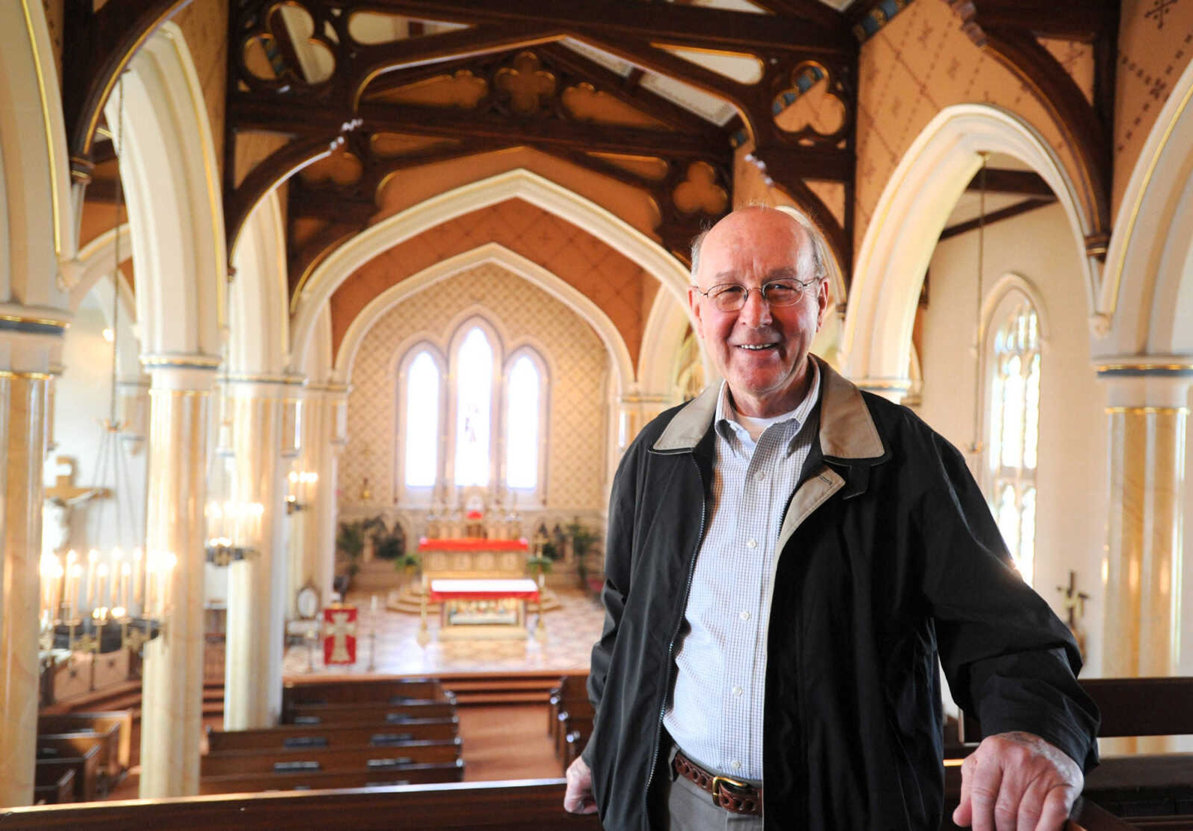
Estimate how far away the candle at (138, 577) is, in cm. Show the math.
Edge pixels: (138, 547), (137, 615)
Real size ≈ 40.3 cm
Apparent size = √((138 - 137)² + (615 - 547)²) = 68 px
Focal length ≈ 980 px
Distance = focal length × real size / apparent size = 980 × 40.3 / 68 = 580.8 cm
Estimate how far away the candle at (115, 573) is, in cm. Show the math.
Edge pixels: (116, 546), (114, 607)
Real size ≈ 35.1 cm
Apparent size = √((116 - 114)² + (607 - 546)²) = 61 px
Distance = focal length × real size / apparent size = 980 × 35.1 / 61 = 563.9 cm
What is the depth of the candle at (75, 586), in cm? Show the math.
Edge pixels: (75, 553), (74, 619)
Real size ≈ 34.6 cm
Apparent size = √((75 - 74)² + (619 - 553)²) = 66 px
Distance = focal length × real size / apparent size = 980 × 34.6 / 66 = 513.8 cm
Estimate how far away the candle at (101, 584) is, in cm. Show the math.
Edge pixels: (100, 561), (99, 606)
Real size ≈ 25.4 cm
Apparent size = √((100 - 99)² + (606 - 561)²) = 45 px
Distance = focal length × real size / apparent size = 980 × 25.4 / 45 = 553.2 cm
